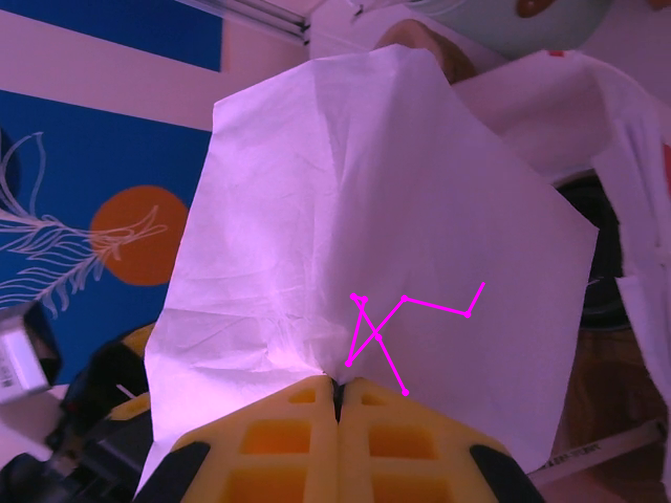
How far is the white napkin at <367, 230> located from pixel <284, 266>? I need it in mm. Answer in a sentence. Taking depth into account, the white napkin at <367, 230> and pixel <284, 266> are 24 millimeters apart.
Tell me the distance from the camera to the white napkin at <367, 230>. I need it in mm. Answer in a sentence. The distance from the camera to the white napkin at <367, 230> is 109 millimeters.
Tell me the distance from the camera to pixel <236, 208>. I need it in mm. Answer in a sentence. Pixel <236, 208> is at a depth of 128 millimeters.
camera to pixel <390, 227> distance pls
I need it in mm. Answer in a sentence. The estimated depth of pixel <390, 227> from the camera is 114 millimeters.
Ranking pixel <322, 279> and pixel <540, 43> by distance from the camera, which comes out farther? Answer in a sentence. Between pixel <540, 43> and pixel <322, 279>, the one that lies farther from the camera is pixel <540, 43>.
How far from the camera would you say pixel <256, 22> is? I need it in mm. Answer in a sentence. Relative to the camera, pixel <256, 22> sits at a depth of 757 millimeters.
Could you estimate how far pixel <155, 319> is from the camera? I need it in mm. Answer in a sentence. Pixel <155, 319> is at a depth of 668 millimeters.
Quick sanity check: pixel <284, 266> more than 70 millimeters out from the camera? Yes
